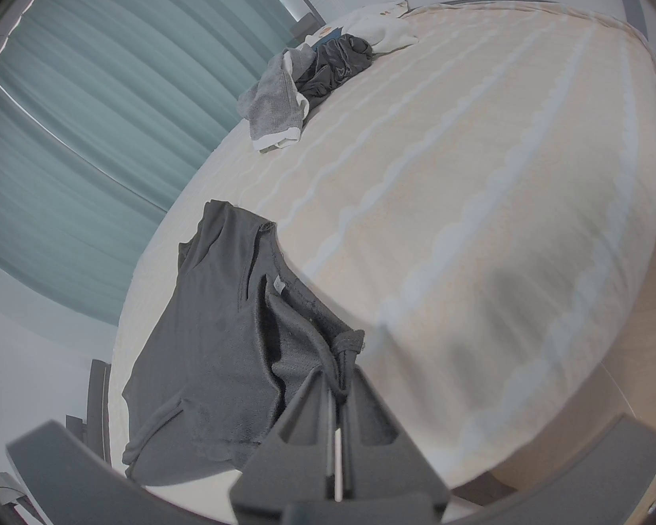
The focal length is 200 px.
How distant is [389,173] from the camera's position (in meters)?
0.160

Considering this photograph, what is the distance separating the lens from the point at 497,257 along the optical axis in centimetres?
8.9

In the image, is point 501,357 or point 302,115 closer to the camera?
point 501,357

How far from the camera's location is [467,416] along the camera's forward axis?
69 mm

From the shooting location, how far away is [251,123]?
34.3 cm

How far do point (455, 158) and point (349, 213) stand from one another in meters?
0.095

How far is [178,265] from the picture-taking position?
1.168 feet

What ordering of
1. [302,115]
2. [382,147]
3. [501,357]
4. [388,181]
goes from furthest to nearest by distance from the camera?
[302,115]
[382,147]
[388,181]
[501,357]

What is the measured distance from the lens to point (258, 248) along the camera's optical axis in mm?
217

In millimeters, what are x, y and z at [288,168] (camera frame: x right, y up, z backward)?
(-55, 132, -272)

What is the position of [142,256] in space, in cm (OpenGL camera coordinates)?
(-124.5, 3.3, -109.3)

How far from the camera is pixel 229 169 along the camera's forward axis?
1.597ft

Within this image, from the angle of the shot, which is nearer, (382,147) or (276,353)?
(276,353)

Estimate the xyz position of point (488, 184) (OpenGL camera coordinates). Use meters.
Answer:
(0.103, 0.049, -0.105)

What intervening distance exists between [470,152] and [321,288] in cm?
15.2

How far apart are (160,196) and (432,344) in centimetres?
183.4

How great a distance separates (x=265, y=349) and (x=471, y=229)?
0.156 metres

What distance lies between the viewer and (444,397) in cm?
7.9

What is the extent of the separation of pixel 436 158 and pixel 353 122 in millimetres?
150

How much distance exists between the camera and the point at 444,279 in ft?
0.334

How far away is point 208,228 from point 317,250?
0.252 m

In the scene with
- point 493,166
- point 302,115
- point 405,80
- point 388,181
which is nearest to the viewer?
point 493,166

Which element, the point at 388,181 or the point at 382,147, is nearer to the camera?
the point at 388,181
